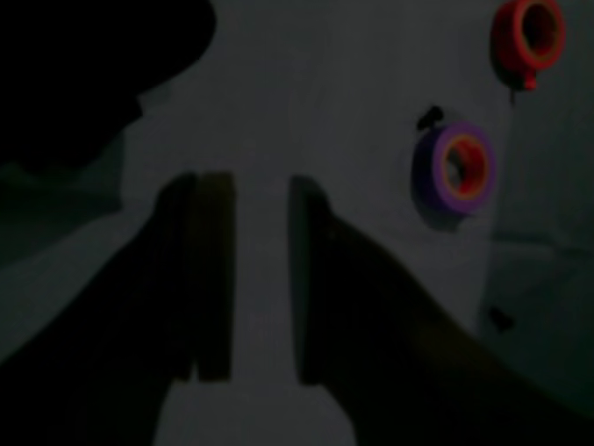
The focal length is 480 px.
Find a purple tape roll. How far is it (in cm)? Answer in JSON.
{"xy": [452, 166], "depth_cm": 28.1}
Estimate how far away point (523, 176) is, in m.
0.315
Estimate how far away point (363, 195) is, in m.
0.252
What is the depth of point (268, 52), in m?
0.223
